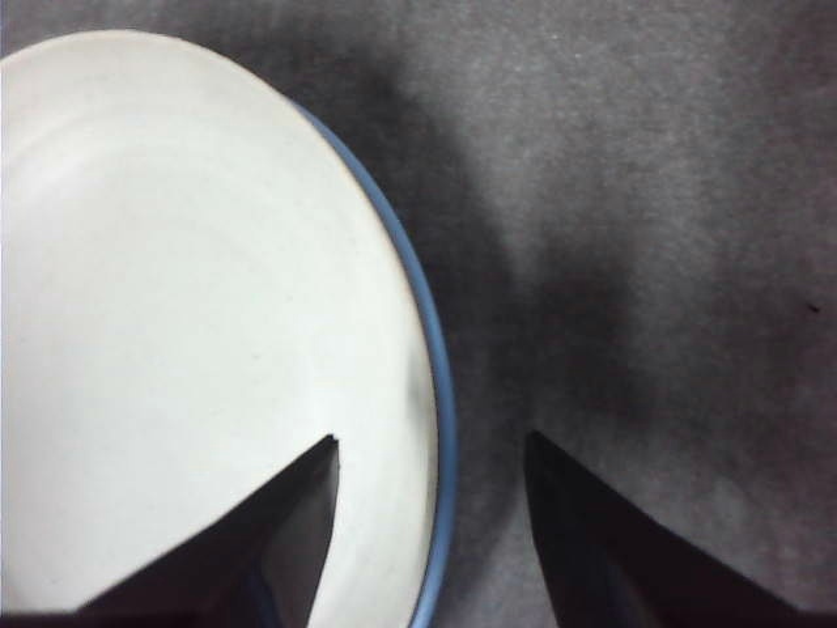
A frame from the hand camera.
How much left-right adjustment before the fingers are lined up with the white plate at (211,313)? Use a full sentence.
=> Measured sideways from the fingers, the position of the white plate is 2.5 inches left.
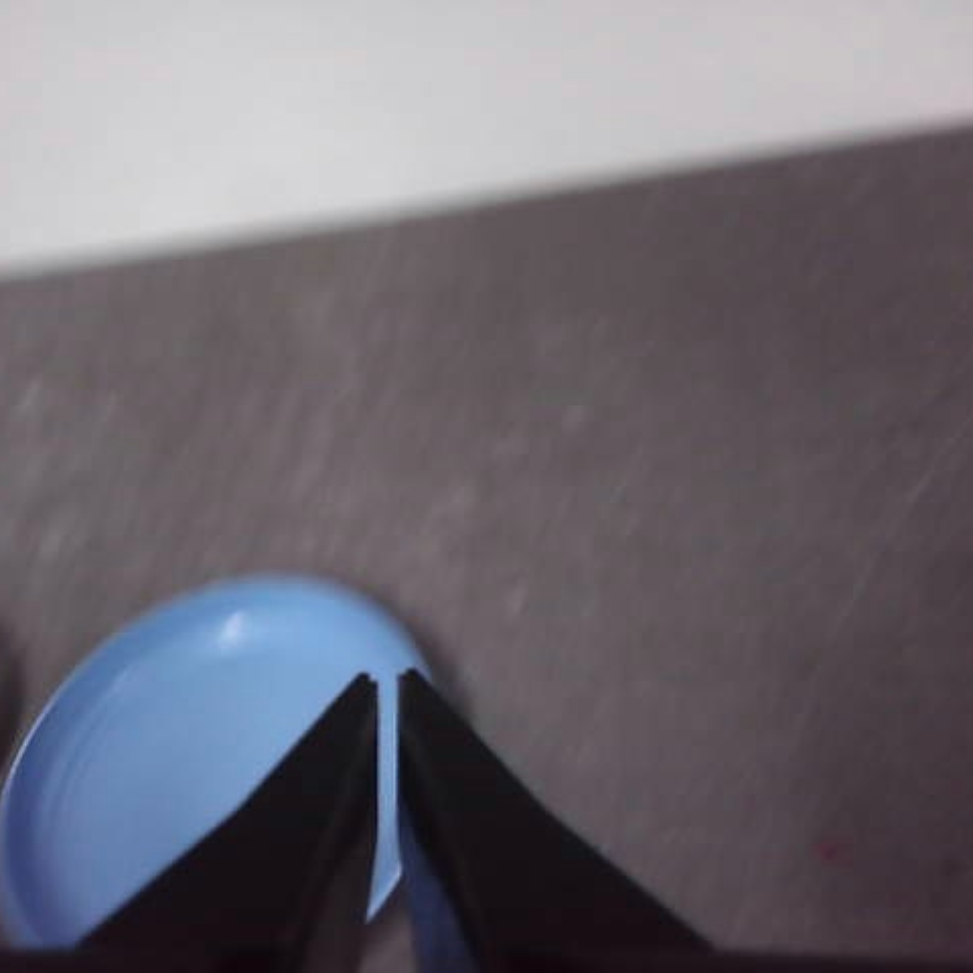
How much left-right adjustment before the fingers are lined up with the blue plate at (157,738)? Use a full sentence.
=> Measured sideways from the fingers, the position of the blue plate is 4.2 inches left.
